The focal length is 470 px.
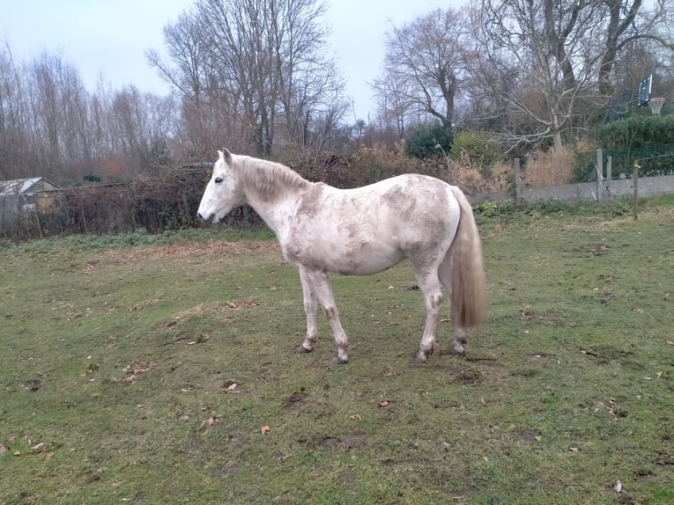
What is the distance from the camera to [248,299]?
690 cm

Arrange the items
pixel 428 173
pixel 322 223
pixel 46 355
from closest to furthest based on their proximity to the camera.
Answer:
1. pixel 322 223
2. pixel 46 355
3. pixel 428 173

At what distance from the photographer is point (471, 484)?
8.24 ft

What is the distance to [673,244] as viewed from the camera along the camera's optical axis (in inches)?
316

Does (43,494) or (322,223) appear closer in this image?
(43,494)

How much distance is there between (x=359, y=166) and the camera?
14585 mm

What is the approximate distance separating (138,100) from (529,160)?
115ft

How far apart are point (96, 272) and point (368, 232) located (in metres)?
8.77

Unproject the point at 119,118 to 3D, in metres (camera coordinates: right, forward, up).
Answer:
(-17.98, 38.55, 11.10)

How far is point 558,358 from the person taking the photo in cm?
403

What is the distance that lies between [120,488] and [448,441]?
1979 mm

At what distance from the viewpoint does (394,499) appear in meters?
2.44

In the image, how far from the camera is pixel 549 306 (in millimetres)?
5482

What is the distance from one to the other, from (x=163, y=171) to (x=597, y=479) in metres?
15.0

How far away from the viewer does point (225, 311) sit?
20.7 feet

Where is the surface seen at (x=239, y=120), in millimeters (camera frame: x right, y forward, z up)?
(-3810, 18175, 5133)

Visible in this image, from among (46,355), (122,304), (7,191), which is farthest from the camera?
(7,191)

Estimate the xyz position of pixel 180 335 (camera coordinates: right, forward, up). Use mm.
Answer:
(-1843, 5482, -978)

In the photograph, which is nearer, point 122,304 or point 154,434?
point 154,434

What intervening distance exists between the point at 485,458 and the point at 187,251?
10829 millimetres

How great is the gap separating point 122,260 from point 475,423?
1083cm

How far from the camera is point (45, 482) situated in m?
2.82

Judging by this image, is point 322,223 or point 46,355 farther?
point 46,355
